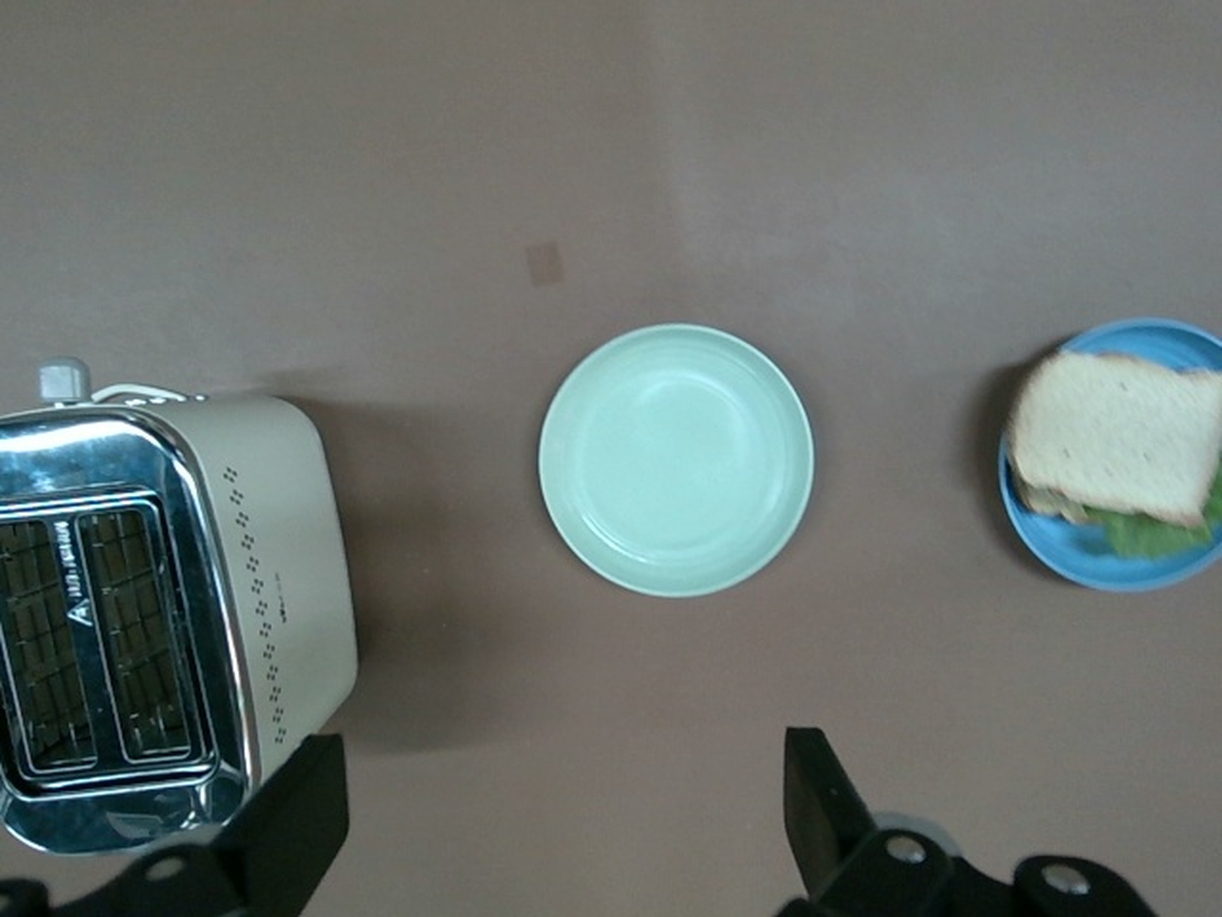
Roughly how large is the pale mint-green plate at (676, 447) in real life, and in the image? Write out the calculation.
True size ≈ 20.0 cm
Edge pixels: (539, 460), (814, 460)
Size in pixels = 814 − 539 = 275 px
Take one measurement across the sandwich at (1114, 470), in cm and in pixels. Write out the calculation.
True size ≈ 14.2 cm
Edge pixels: (1114, 354), (1114, 549)
Size in pixels = 549 − 354 = 195 px
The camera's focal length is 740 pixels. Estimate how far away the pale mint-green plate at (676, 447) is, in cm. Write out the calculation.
Depth = focal length × true size ÷ size in pixels = 740 × 20.0 ÷ 275 = 53.8 cm
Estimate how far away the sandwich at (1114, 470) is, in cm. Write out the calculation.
Depth = focal length × true size ÷ size in pixels = 740 × 14.2 ÷ 195 = 53.9 cm
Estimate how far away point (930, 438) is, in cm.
56.0
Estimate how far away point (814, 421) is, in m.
0.56
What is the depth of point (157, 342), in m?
0.55
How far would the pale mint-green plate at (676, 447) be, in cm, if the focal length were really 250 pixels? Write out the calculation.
Depth = focal length × true size ÷ size in pixels = 250 × 20.0 ÷ 275 = 18.2 cm
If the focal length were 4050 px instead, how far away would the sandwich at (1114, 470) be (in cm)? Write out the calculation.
Depth = focal length × true size ÷ size in pixels = 4050 × 14.2 ÷ 195 = 294.9 cm
